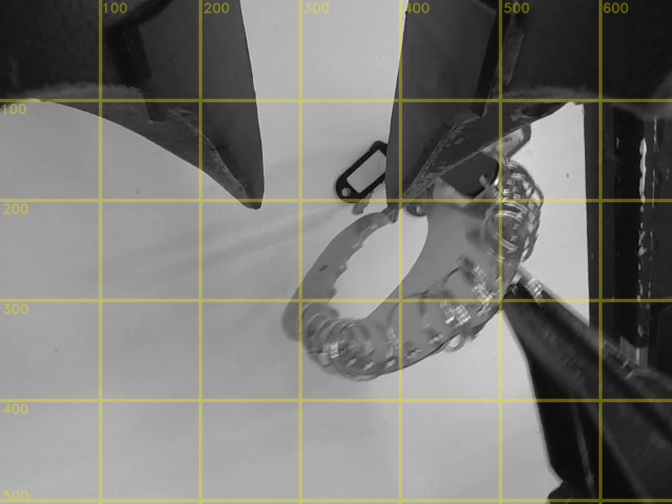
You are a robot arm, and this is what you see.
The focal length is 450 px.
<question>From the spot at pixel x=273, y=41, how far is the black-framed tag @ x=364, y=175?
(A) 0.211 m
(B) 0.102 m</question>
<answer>B</answer>
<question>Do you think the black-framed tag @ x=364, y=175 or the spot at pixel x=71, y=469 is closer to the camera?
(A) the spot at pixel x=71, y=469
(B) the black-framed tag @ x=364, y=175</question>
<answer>B</answer>
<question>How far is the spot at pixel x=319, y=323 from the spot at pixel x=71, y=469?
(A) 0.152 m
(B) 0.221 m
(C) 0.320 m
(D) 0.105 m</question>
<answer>C</answer>
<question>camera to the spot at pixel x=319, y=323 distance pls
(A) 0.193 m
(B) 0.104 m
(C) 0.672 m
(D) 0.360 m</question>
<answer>A</answer>
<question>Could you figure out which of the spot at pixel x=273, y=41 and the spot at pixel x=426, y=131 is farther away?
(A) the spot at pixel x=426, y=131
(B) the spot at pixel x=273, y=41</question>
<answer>B</answer>
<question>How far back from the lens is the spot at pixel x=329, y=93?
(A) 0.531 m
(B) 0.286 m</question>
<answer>B</answer>
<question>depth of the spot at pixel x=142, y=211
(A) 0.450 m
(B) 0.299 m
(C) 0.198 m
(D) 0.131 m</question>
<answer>B</answer>
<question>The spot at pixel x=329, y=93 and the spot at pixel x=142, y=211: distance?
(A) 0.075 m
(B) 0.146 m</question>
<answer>B</answer>
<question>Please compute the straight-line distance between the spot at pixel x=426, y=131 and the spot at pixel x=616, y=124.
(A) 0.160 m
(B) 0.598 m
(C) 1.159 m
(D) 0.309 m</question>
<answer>D</answer>
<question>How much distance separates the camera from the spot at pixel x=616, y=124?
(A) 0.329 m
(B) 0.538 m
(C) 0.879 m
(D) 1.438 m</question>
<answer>A</answer>
